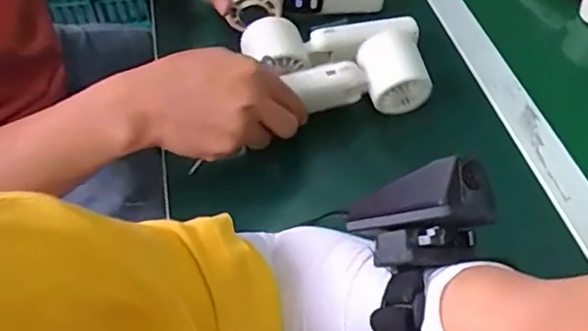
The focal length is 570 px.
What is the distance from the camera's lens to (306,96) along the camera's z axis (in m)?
0.492

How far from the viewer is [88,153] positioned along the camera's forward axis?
0.423 m

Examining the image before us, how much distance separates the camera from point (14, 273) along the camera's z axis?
205mm

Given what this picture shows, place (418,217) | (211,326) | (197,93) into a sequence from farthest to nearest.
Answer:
1. (197,93)
2. (211,326)
3. (418,217)

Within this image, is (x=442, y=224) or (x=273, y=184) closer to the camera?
(x=442, y=224)

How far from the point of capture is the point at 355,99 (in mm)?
502

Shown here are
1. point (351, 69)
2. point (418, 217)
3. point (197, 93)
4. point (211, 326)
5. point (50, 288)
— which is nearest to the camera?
point (50, 288)

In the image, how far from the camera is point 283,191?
525 mm

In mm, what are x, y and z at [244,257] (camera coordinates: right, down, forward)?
(-23, 44, 289)

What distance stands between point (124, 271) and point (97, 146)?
0.684 ft

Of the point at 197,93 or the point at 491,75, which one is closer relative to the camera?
the point at 197,93

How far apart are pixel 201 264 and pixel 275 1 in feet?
1.201

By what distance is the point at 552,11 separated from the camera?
25.33 inches

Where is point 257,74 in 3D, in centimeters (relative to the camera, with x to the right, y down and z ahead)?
(-2.6, -6.8, 42.3)

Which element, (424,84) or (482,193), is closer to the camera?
(482,193)

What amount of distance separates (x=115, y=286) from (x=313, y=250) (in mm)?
117

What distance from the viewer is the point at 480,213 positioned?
22.6cm

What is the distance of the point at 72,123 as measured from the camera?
420 mm

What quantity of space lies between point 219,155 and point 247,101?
0.046 metres

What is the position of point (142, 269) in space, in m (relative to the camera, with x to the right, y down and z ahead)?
(-0.058, 0.040, 0.238)

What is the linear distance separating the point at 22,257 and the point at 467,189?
162 mm

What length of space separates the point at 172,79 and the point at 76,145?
8.0 cm

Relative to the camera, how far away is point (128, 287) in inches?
9.03
